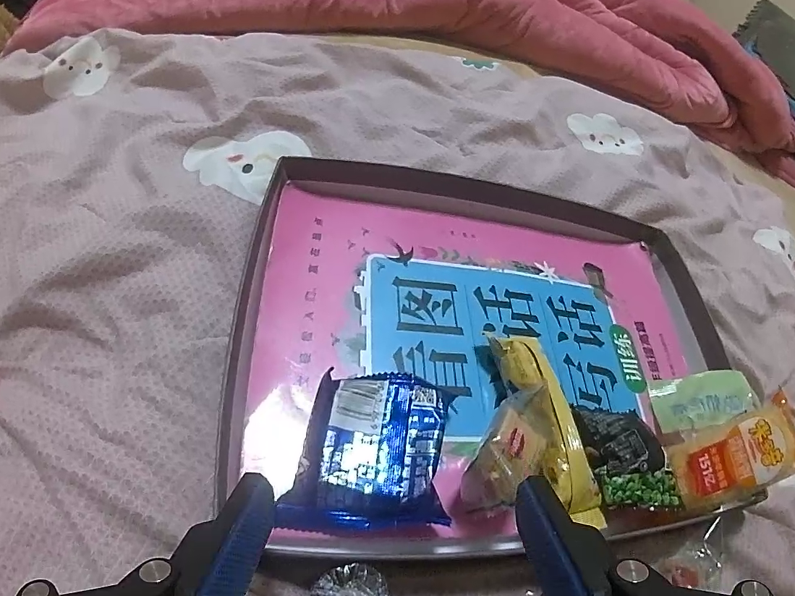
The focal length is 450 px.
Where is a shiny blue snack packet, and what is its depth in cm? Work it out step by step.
Pixel: (375, 451)
Endpoints: (363, 530), (374, 374)
Apparent size = √((374 − 363)² + (530 − 374)²) = 156 px
Physical size ≈ 6.5 cm
Depth = focal length × physical size / apparent size = 450 × 6.5 / 156 = 18.8 cm
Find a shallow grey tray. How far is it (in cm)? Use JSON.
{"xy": [249, 301], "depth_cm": 20.6}
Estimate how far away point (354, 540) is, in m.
0.167
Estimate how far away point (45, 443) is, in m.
0.152
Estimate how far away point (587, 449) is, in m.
0.202
